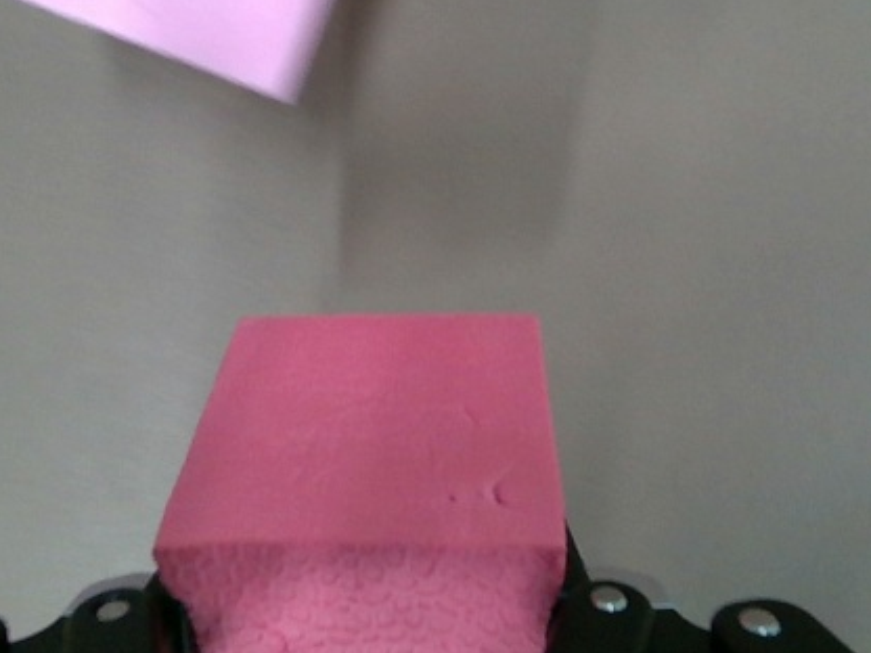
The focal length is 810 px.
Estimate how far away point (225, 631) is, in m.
0.113
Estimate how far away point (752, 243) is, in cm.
25.8
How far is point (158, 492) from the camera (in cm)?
25.5
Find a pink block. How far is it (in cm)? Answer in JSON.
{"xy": [363, 534], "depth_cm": 10.7}
